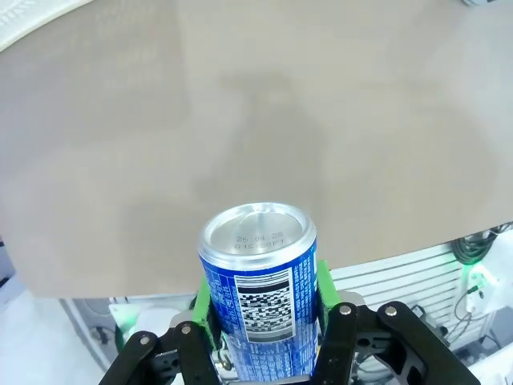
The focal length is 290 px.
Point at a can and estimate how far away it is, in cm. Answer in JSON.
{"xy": [257, 248], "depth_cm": 10.7}
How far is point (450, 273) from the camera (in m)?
0.578
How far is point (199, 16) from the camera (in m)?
0.259
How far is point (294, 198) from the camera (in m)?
0.344
